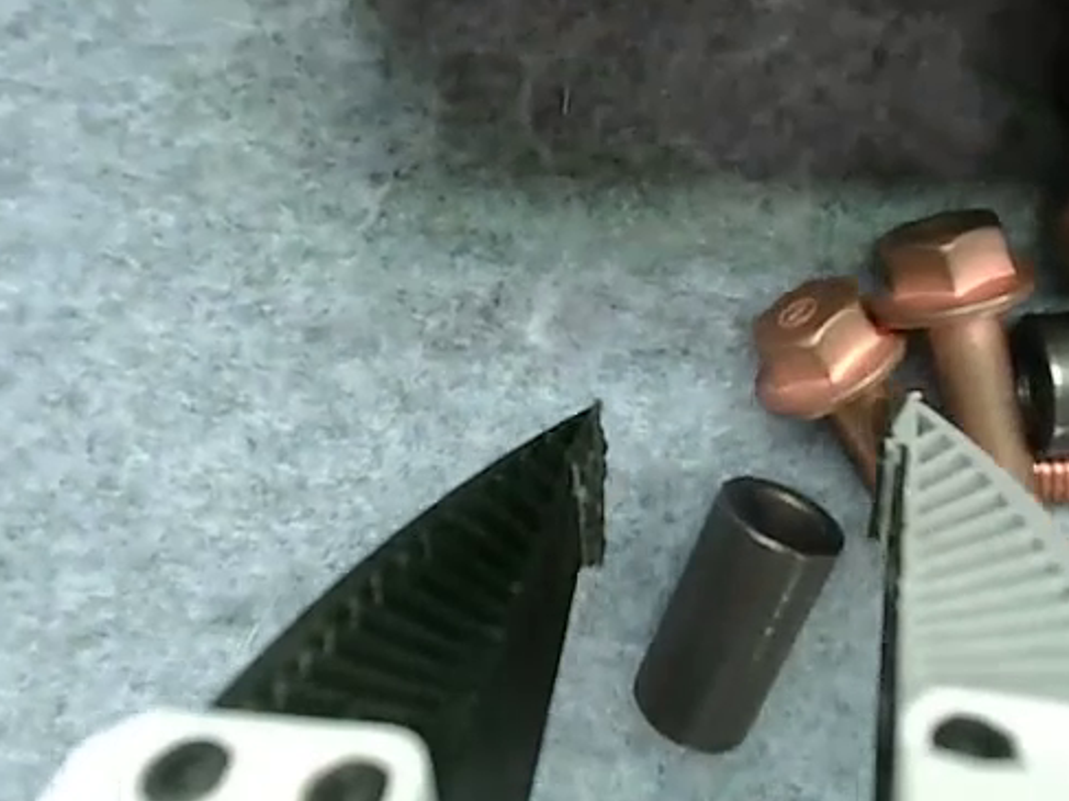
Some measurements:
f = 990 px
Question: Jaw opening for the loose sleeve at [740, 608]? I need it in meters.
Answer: 0.017m

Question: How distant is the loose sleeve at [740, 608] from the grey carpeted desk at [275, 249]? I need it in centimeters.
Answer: 7.6cm

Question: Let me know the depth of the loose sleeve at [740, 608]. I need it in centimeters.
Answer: 12.8cm

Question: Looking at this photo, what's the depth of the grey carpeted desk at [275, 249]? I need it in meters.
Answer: 0.130m

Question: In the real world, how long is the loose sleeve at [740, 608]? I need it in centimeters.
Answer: 3.7cm

